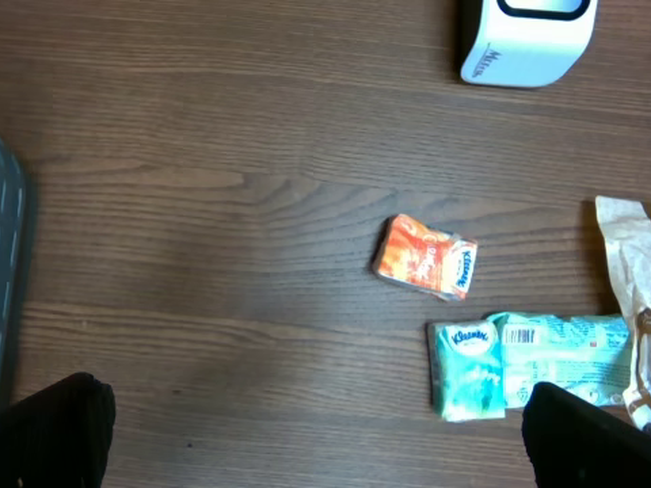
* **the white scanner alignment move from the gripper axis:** 16.4 cm to the right and 6.2 cm up.
